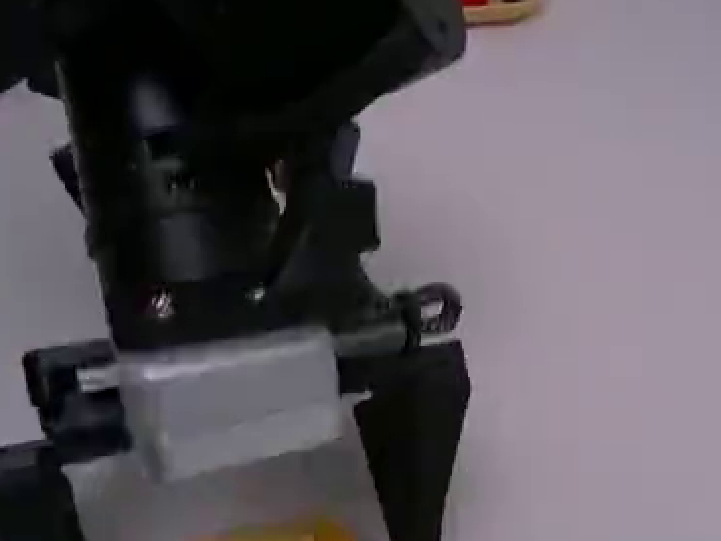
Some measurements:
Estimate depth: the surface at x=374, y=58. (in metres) approximately 0.176 metres
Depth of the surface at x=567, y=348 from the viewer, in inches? approximately 13.0 inches
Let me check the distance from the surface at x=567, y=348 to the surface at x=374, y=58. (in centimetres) approximately 19.5 centimetres
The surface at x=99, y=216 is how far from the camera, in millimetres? approximately 205 millimetres
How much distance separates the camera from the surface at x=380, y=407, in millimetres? approximately 237 millimetres
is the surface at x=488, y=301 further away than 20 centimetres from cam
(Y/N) Y
